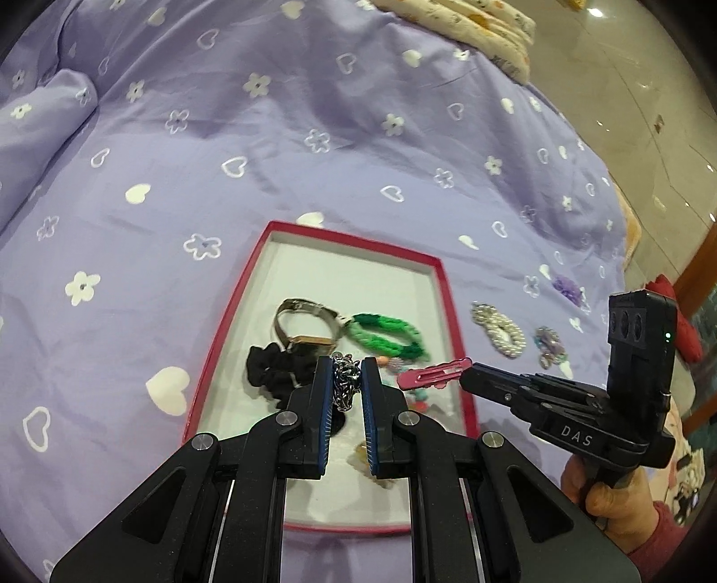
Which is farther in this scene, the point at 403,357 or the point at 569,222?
the point at 569,222

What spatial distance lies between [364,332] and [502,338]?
0.603ft

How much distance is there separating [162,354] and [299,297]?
5.53 inches

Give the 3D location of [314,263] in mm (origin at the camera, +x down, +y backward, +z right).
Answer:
(-36, -306, -35)

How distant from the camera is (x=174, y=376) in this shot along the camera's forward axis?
0.583 feet

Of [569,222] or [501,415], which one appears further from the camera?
[569,222]

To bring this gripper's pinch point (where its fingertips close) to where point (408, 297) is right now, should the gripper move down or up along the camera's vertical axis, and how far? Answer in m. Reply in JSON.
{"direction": "up", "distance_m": 0.033}

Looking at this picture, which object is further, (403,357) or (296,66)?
(296,66)

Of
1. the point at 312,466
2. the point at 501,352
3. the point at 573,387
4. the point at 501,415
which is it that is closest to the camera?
the point at 312,466

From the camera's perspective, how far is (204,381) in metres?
0.171

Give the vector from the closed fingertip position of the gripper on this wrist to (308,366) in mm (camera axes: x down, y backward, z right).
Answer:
(21, -80, -29)

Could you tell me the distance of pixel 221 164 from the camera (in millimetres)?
332

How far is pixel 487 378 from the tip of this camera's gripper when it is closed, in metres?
0.107

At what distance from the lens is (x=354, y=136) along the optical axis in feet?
1.333

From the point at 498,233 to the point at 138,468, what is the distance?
609 millimetres

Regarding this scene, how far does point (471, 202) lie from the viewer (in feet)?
1.567

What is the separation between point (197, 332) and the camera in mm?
207

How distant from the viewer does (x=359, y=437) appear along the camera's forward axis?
0.193 m

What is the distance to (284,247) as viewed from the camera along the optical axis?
310 millimetres

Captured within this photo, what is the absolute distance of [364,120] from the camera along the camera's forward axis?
39.4 centimetres

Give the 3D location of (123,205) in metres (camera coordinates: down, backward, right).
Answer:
(-0.113, -0.249, -0.276)

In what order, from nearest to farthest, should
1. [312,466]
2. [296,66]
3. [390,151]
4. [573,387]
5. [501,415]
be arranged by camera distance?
[312,466] → [573,387] → [501,415] → [296,66] → [390,151]

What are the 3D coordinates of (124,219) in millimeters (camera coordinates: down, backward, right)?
(-90, -240, -261)

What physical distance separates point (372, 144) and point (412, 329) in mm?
332

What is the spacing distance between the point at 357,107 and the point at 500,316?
1.267 feet

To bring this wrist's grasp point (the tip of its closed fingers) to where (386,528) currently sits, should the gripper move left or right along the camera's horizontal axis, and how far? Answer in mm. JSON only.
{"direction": "right", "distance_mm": 26}

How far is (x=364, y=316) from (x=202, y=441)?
0.205 metres
